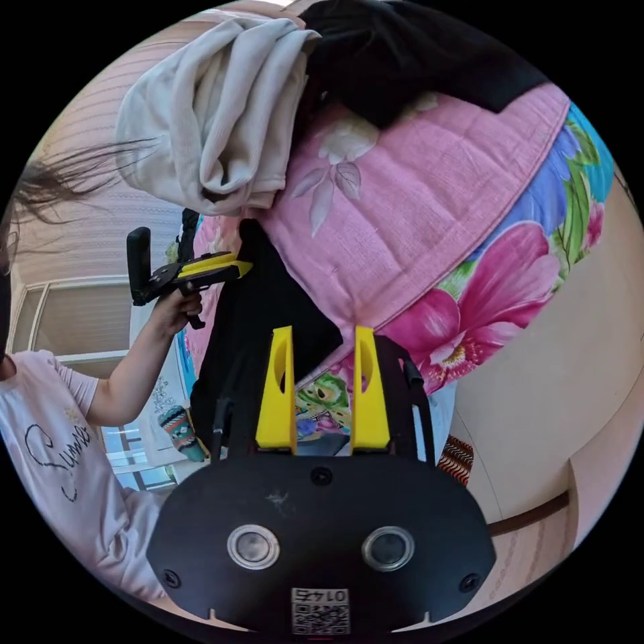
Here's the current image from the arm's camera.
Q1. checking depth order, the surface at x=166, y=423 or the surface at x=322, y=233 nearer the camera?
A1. surface at x=322, y=233

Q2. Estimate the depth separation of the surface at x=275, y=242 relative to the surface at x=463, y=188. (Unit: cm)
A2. 16.8

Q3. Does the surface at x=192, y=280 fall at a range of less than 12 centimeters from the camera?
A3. No.

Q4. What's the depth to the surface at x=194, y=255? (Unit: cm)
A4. 81.4

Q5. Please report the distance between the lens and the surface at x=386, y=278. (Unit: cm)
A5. 17.7

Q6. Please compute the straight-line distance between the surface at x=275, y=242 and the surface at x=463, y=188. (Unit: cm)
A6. 26.0

